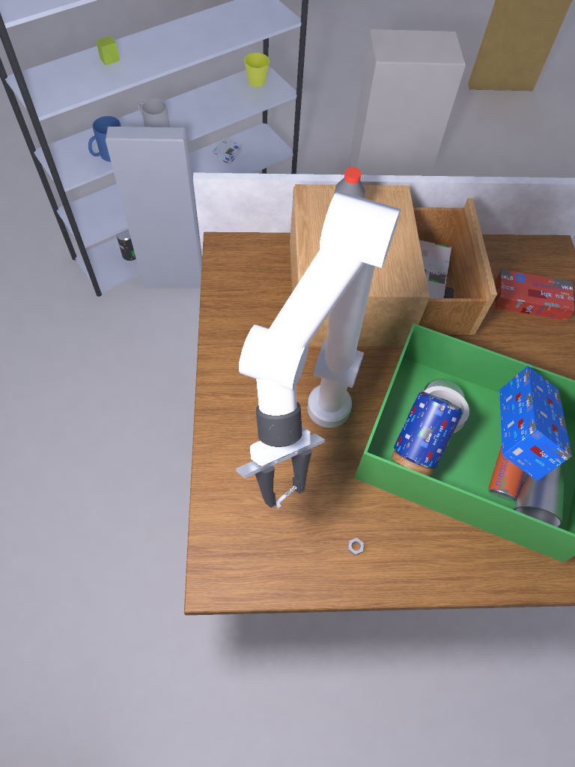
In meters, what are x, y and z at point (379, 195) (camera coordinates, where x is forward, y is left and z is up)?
(1.282, -0.196, 0.397)

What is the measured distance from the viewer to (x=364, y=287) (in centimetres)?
75.1

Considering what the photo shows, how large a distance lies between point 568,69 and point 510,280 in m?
2.385

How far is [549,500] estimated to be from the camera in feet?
3.411

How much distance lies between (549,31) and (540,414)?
2486mm

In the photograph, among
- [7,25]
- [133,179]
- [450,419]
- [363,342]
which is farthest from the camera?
[133,179]

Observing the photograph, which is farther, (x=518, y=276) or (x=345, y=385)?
(x=518, y=276)

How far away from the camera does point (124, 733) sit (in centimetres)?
157.1

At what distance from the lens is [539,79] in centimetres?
302.2

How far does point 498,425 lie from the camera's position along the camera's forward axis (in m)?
1.216

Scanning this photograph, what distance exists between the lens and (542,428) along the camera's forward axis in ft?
3.156

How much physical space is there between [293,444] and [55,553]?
1263 millimetres

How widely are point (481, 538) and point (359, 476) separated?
0.810 feet

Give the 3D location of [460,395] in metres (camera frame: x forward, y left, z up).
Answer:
(1.177, -0.335, -0.023)

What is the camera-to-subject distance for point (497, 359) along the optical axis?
1.167 m

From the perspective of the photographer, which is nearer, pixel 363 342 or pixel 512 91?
pixel 363 342

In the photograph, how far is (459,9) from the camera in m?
3.301
